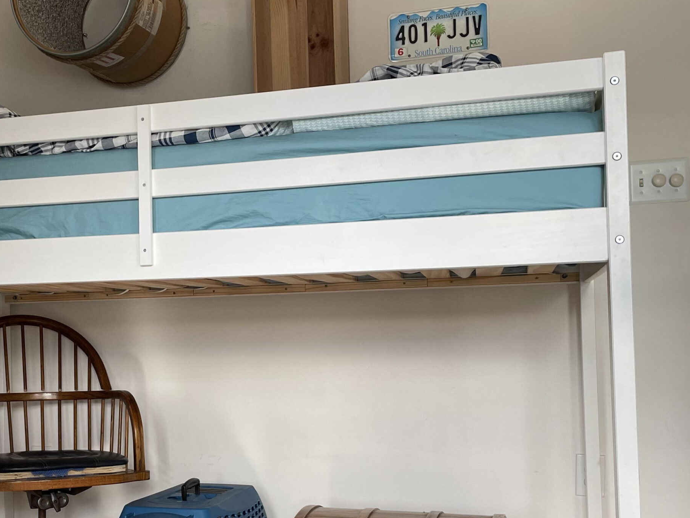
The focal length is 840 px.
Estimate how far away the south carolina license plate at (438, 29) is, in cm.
261.9
